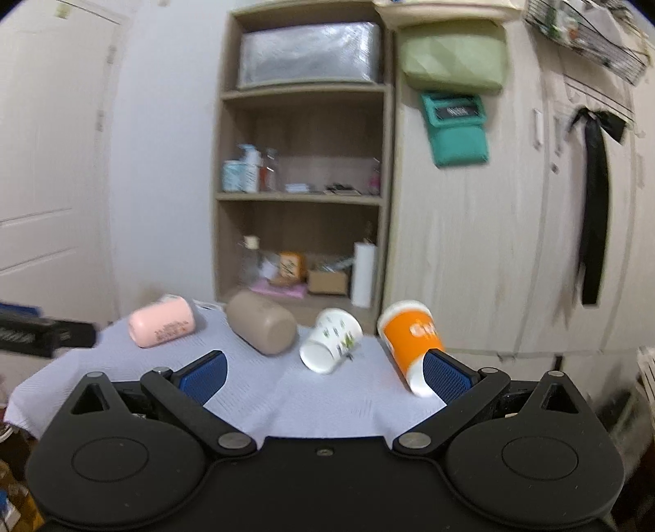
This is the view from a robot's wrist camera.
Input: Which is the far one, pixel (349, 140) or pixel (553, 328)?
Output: pixel (349, 140)
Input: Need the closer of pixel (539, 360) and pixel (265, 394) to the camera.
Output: pixel (265, 394)
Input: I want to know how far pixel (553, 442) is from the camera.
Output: ~4.5 cm
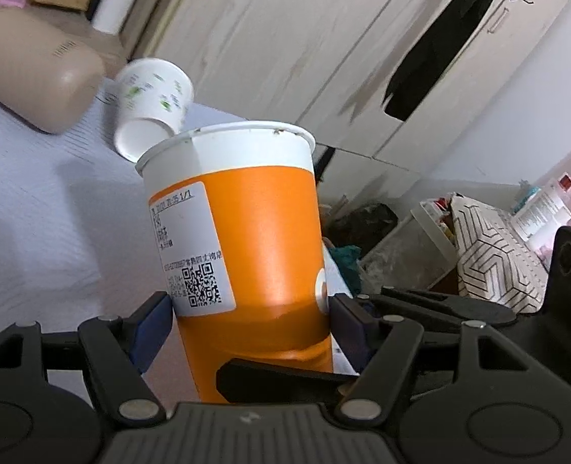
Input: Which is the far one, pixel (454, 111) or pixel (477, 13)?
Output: pixel (454, 111)
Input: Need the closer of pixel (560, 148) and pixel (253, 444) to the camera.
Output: pixel (253, 444)
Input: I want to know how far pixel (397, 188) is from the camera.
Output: ~137.2 cm
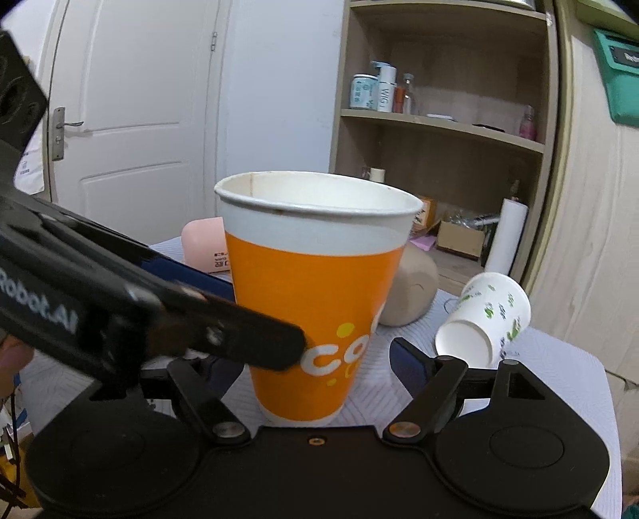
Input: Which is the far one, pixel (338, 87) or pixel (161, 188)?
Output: pixel (161, 188)
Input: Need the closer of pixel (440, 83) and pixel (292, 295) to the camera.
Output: pixel (292, 295)
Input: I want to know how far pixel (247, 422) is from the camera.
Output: ~16.1 cm
